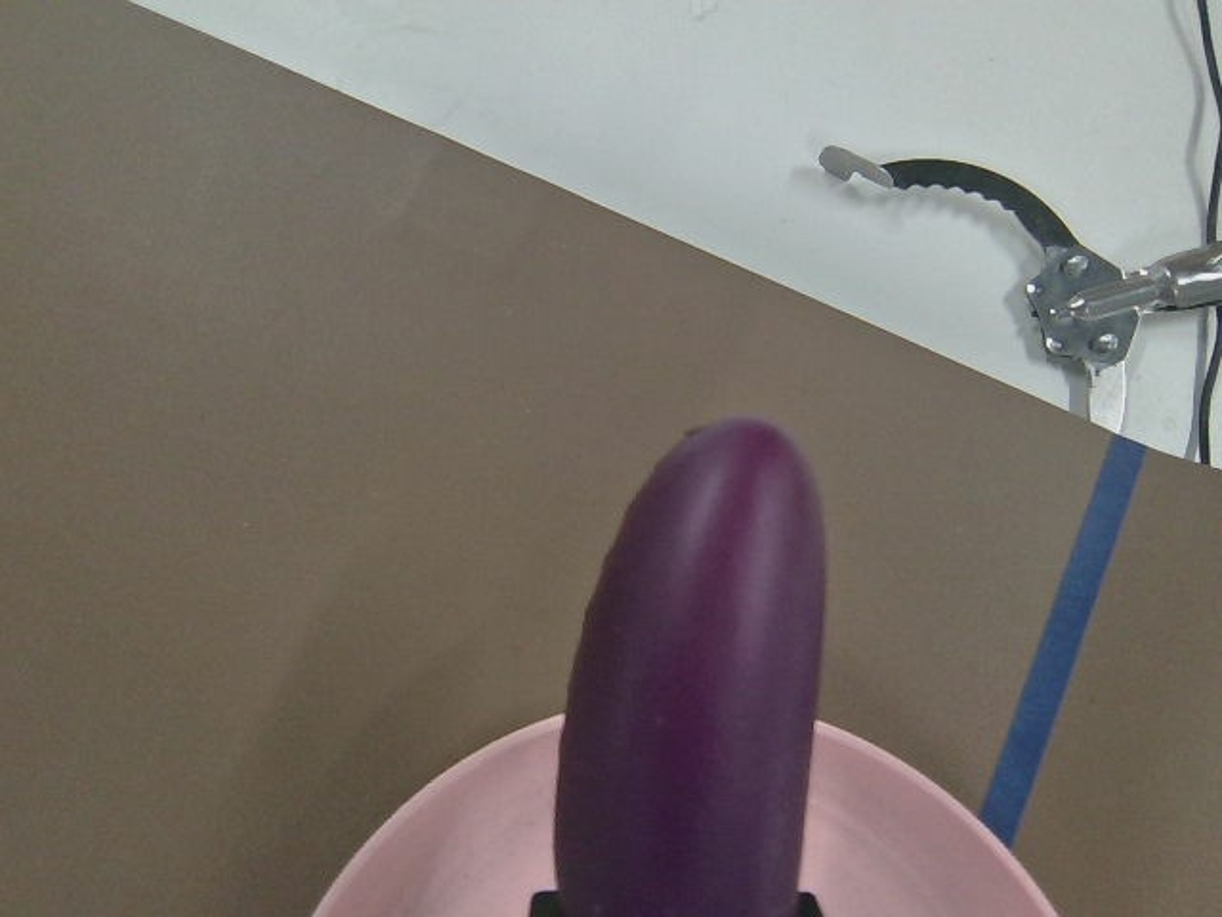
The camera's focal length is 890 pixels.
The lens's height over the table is 25.4 cm.
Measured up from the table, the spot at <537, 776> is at 2.2 cm.
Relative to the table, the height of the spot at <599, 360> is 0.0 cm.
